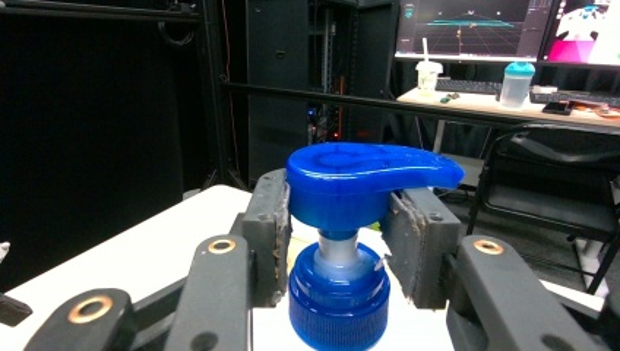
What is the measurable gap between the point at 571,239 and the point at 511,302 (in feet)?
6.77

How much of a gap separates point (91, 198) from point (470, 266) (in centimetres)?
149.4

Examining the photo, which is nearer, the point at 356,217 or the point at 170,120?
the point at 356,217

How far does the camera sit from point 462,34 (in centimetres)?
140.4

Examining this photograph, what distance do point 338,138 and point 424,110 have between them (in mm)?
1157

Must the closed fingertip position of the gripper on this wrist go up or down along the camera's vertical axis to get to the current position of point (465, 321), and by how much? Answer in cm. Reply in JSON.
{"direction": "down", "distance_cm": 2.5}

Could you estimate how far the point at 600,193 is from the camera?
3.643 ft

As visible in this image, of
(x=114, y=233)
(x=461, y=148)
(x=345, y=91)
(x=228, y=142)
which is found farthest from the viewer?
(x=345, y=91)

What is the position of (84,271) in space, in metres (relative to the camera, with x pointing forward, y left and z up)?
(0.505, 0.361, -0.154)

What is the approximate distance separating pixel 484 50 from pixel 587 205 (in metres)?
0.75

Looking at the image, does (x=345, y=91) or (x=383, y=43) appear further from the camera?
(x=345, y=91)

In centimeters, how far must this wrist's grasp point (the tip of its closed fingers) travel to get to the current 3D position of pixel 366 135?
205.2

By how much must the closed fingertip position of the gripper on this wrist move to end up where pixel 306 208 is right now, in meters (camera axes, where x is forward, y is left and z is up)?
(-0.024, 0.010, -0.003)

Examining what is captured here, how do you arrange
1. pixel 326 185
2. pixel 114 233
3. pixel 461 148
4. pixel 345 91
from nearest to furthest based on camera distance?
pixel 326 185
pixel 114 233
pixel 461 148
pixel 345 91

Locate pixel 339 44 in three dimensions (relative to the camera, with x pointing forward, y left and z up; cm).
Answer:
(203.3, -19.6, 83.6)

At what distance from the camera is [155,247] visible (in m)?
0.56

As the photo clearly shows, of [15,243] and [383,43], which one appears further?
[383,43]

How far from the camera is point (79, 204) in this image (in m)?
1.22

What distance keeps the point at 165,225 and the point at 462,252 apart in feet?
2.13

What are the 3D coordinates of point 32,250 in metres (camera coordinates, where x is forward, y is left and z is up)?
(1.117, 0.979, -0.268)

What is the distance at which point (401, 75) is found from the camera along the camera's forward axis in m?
1.73

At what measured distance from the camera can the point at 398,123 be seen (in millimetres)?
2061

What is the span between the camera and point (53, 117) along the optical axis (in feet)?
3.48

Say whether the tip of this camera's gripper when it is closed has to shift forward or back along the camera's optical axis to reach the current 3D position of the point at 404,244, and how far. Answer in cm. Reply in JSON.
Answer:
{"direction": "back", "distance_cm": 2.9}

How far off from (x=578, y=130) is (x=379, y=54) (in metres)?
1.04

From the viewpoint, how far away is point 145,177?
1471 millimetres

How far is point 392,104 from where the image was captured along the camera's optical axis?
112.5 cm
